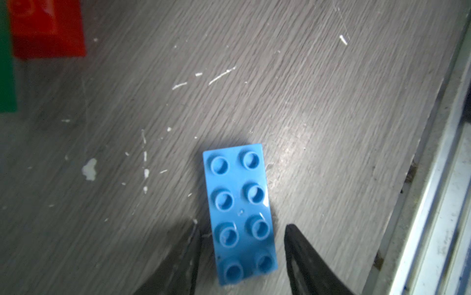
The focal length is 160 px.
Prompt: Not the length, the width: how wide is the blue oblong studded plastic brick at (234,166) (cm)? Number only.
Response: 3.1

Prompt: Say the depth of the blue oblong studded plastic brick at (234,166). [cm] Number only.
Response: 8.4

